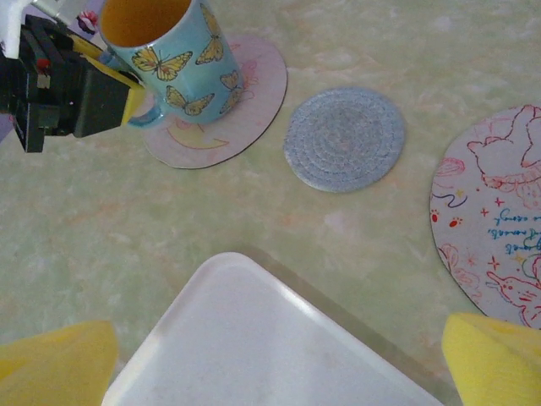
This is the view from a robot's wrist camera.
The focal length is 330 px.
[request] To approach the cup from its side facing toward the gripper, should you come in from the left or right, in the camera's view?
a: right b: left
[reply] a
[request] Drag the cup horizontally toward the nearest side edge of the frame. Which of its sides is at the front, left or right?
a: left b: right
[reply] a
